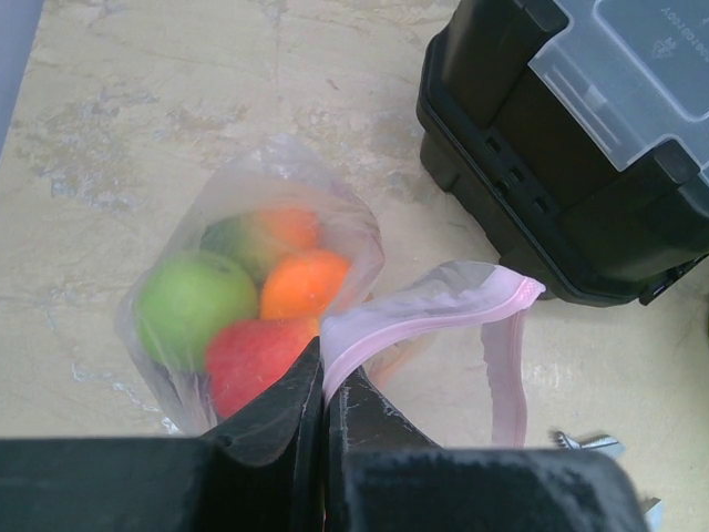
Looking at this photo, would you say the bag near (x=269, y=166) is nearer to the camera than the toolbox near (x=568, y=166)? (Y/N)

N.

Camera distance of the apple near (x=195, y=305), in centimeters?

30.6 cm.

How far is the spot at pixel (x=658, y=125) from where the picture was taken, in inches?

8.6 in.

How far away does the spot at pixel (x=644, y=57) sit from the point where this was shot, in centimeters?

22.5 cm.

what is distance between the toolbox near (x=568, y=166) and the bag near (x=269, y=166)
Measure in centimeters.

25.7 cm.

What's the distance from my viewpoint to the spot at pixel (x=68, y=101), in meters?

0.432 m.

